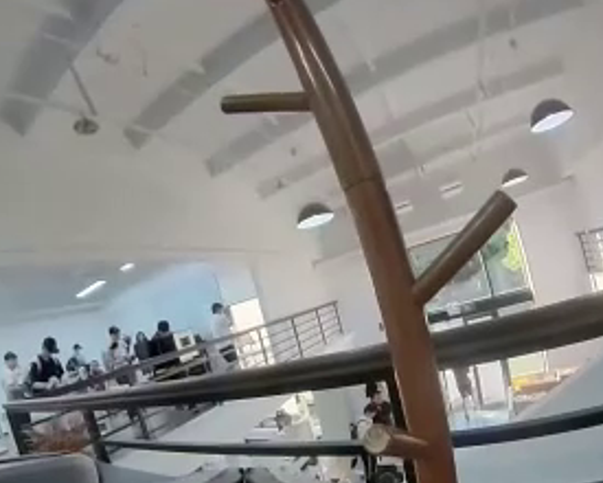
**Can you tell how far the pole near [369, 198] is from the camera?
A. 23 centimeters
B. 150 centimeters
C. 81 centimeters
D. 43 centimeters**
A. 23 centimeters

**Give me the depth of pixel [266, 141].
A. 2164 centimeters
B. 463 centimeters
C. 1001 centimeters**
B. 463 centimeters

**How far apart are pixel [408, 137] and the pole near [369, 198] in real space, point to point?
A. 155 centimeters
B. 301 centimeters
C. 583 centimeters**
C. 583 centimeters

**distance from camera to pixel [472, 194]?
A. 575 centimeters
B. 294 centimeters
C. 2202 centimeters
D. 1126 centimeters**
A. 575 centimeters

